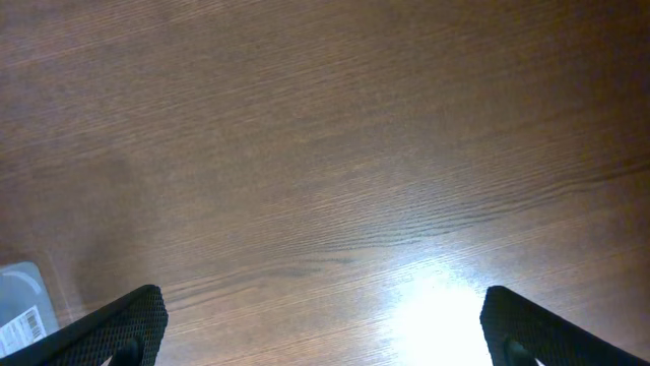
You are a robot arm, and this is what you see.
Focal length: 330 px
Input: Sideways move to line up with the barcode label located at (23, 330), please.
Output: Left: 27.2 cm
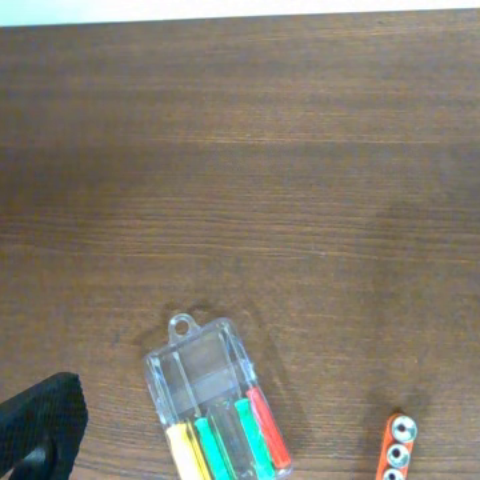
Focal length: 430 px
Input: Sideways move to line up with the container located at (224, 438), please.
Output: Left: 4.6 cm
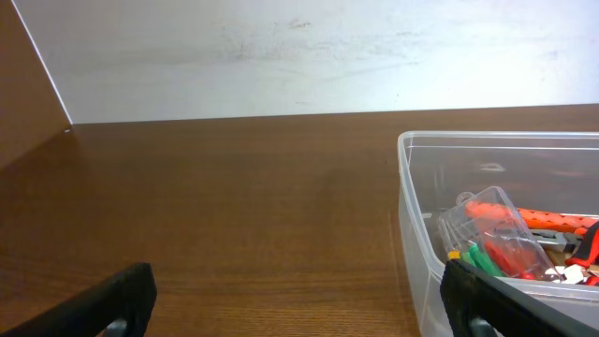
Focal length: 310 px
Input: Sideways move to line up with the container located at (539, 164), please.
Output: Right: 24.5 cm
